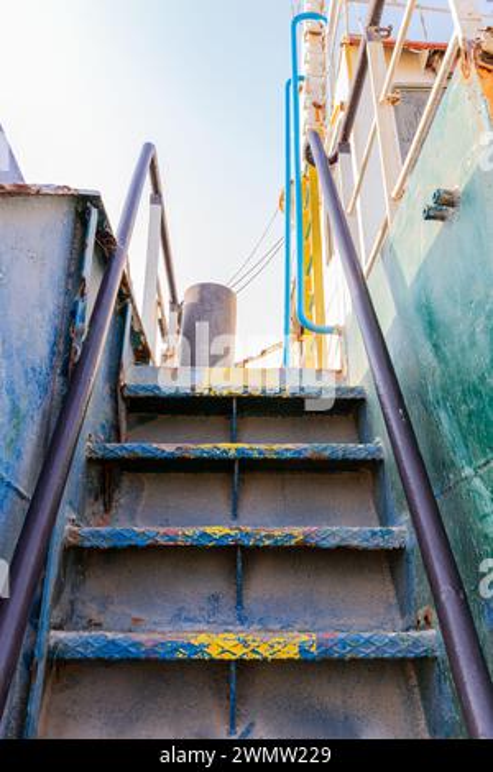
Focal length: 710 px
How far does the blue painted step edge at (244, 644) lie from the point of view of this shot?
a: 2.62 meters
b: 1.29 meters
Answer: b
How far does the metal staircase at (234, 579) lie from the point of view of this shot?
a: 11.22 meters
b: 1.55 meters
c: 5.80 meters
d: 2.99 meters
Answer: b
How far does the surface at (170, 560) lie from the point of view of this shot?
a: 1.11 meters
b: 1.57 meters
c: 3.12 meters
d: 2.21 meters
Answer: b
